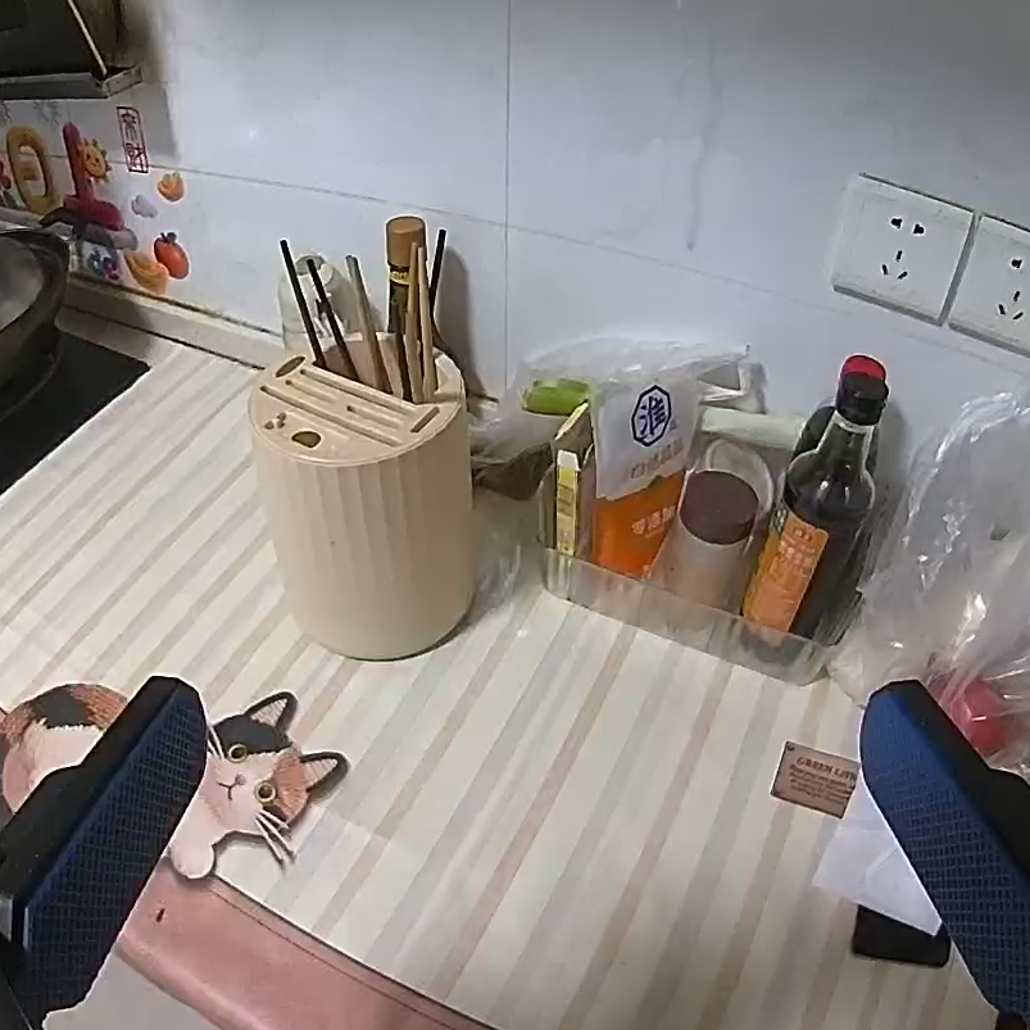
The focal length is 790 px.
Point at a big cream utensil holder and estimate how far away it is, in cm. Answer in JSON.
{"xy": [362, 475], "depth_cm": 47.0}
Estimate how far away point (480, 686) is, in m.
0.577
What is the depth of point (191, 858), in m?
0.454
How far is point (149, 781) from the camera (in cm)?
9.4
